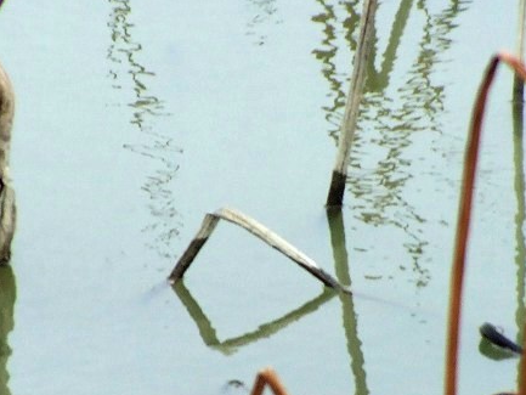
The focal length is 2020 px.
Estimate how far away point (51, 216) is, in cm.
223.7
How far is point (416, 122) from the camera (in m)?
2.489
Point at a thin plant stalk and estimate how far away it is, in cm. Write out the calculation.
Position in the image: (256, 233)
Endpoints: (193, 236), (349, 288)
Apparent span = √((349 − 193)² + (288 − 236)²) = 164 px
Actual span ≈ 17.0 cm
Depth = focal length × actual span ÷ apparent span = 2020 × 17.0 ÷ 164 = 209.4 cm
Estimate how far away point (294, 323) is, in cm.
209.2
